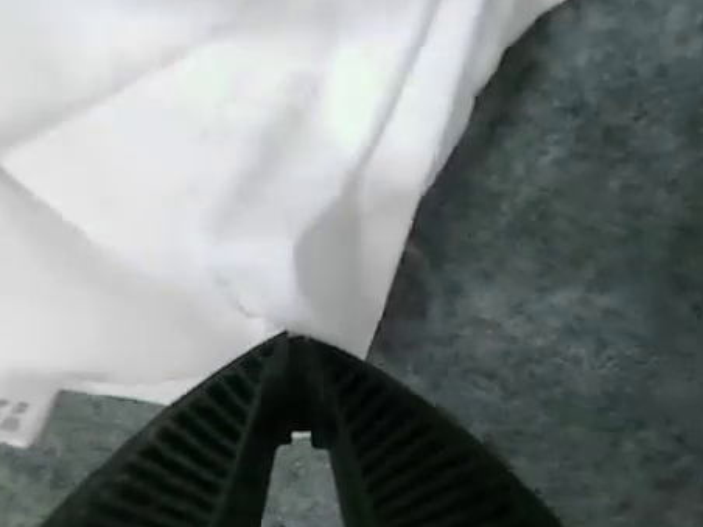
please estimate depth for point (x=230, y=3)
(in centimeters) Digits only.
11.2

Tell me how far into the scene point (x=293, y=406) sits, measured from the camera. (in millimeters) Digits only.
121

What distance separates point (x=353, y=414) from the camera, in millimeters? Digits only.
108

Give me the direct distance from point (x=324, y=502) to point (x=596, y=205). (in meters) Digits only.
0.099

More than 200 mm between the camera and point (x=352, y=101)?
No.

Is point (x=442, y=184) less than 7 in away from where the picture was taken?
Yes.

